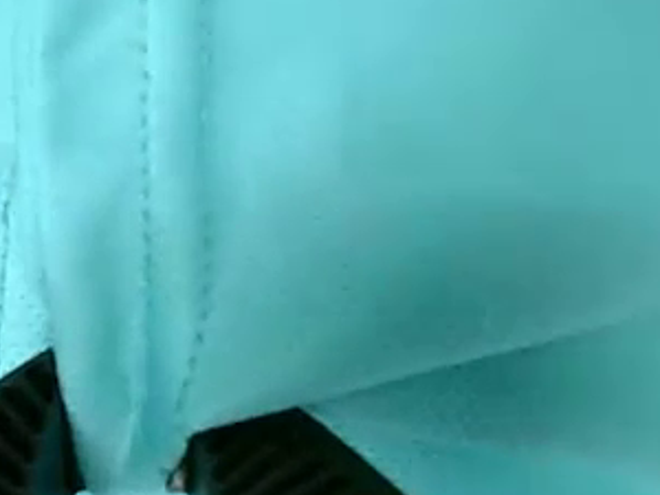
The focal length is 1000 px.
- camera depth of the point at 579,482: 0.14 m
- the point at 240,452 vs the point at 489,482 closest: The point at 240,452
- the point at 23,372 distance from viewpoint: 0.11 m
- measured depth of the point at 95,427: 0.12 m
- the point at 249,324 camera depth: 0.12 m
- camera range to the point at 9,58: 0.12 m
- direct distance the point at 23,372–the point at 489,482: 0.06 m
